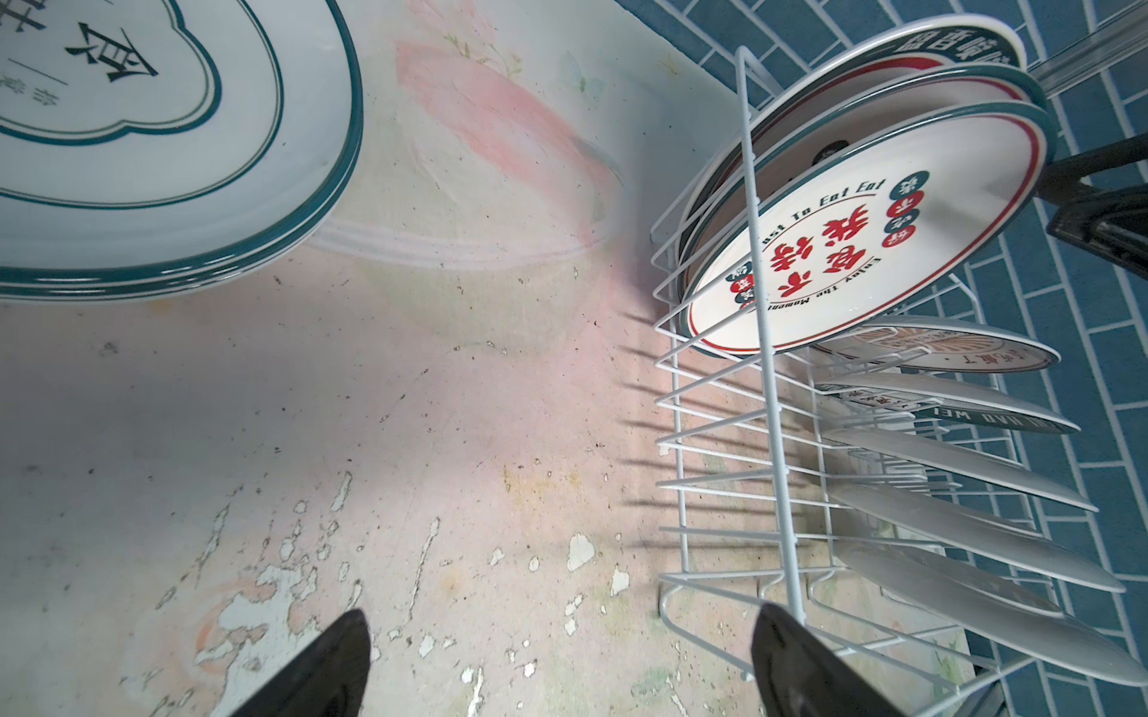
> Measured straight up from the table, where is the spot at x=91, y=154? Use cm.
2.0 cm
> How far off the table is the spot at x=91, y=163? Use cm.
2.0 cm
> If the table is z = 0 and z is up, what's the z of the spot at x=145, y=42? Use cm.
2.2 cm
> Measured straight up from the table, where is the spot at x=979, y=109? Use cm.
18.9 cm
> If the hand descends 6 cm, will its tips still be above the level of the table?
yep
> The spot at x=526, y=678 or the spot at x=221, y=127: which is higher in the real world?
the spot at x=221, y=127
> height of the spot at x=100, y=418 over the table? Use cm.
0.0 cm
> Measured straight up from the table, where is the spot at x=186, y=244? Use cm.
3.1 cm
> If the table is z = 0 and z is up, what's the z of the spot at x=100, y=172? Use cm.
1.9 cm
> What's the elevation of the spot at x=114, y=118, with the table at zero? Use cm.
2.1 cm
